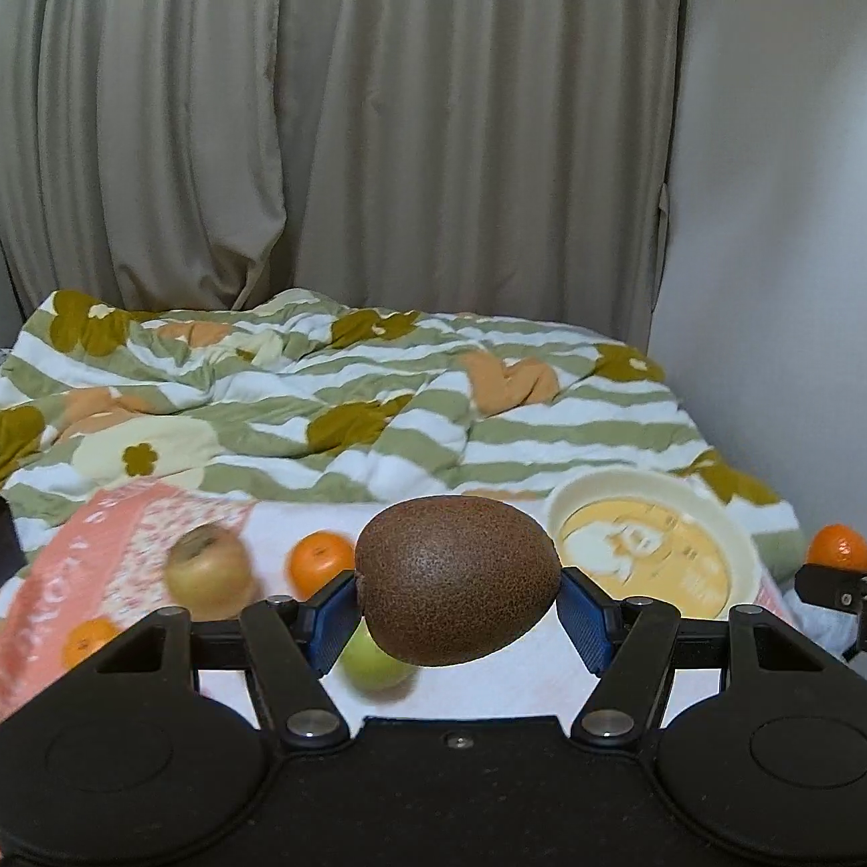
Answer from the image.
Would a ruler show the brown kiwi as wider than 10 cm? Answer: No.
Guess how far the brown kiwi is from the lens. A rough figure will do. Answer: 13 cm or so.
